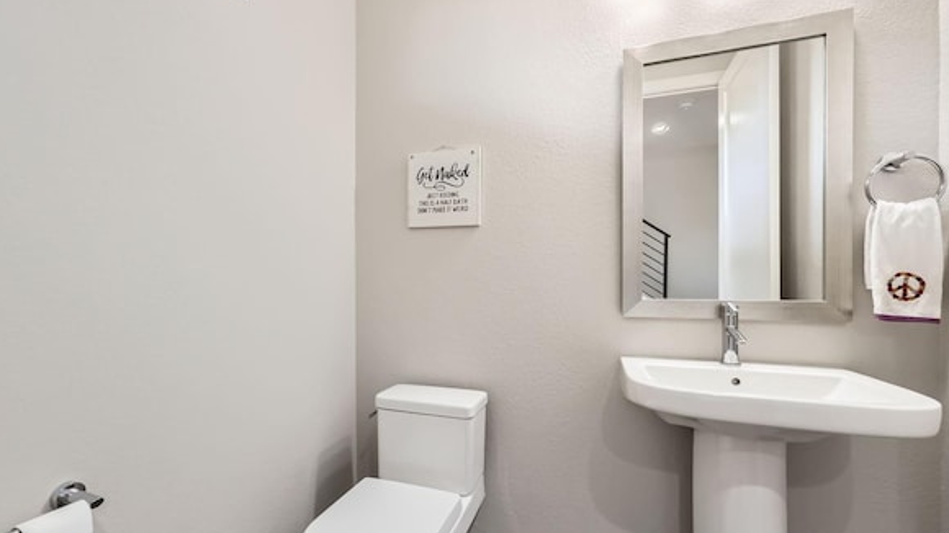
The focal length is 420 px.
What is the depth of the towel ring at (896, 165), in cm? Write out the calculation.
Edge pixels: (863, 184), (947, 177)
Physical size ≈ 23.4 cm
Size in the image = √((947 - 863)² + (184 - 177)²) = 84 px
Distance from the camera = focal length × physical size / size in the image = 420 × 23.4 / 84 = 117.0 cm
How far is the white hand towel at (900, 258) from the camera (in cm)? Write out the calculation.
Edge pixels: (905, 202), (905, 320)
Physical size ≈ 31.4 cm
Size in the image = 320 - 202 = 118 px
Distance from the camera = focal length × physical size / size in the image = 420 × 31.4 / 118 = 111.8 cm
